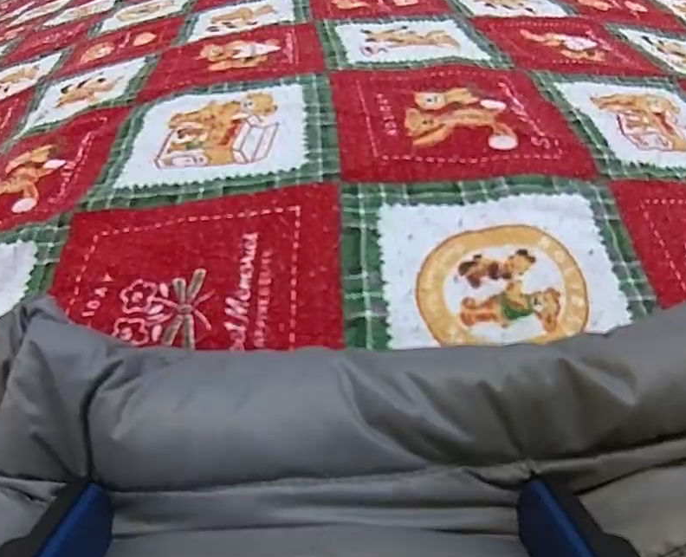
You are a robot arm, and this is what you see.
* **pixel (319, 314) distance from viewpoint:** 14 cm.
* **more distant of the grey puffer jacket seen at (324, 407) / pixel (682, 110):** Pixel (682, 110).
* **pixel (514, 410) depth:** 10 cm.
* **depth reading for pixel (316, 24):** 30 cm.
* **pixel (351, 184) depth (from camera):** 17 cm.
